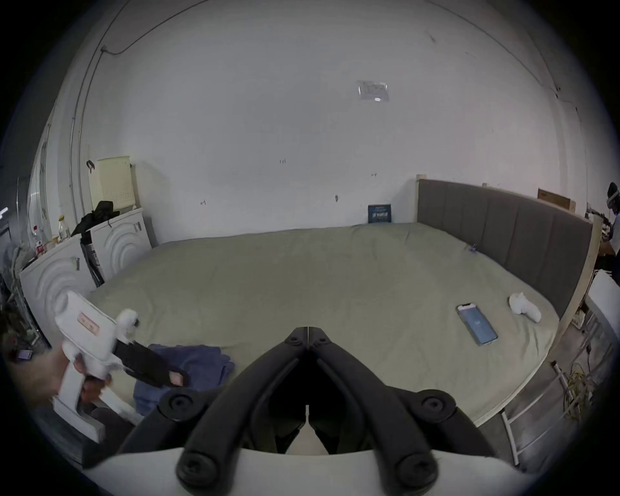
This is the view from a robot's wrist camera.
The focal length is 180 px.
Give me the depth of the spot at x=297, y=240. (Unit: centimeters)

98.0 cm

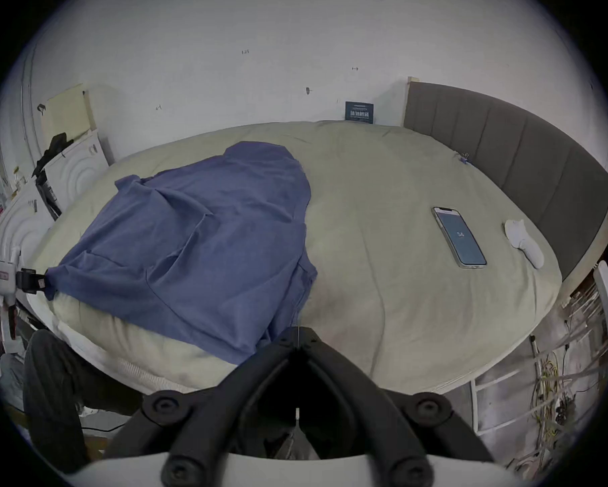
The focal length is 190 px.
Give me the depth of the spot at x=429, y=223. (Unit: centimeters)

29.4 cm

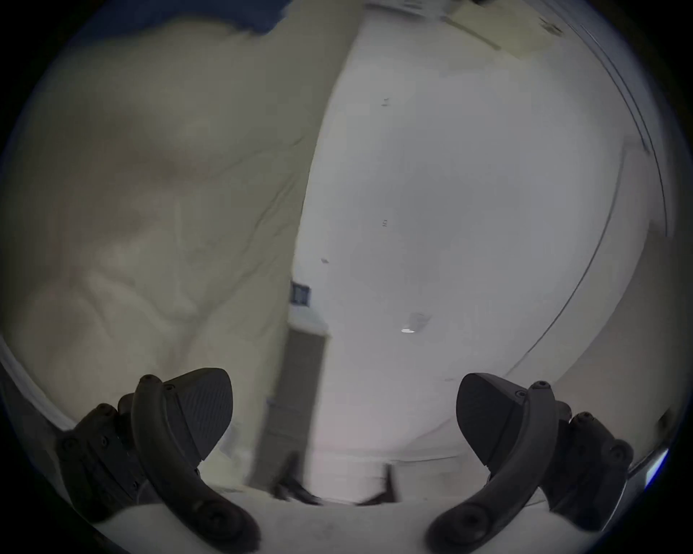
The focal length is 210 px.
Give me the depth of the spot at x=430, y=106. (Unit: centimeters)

75.4 cm

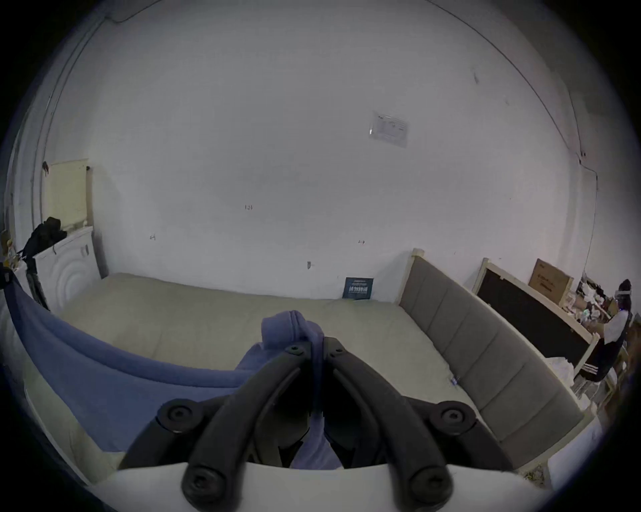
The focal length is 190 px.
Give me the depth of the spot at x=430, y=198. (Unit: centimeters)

97.4 cm

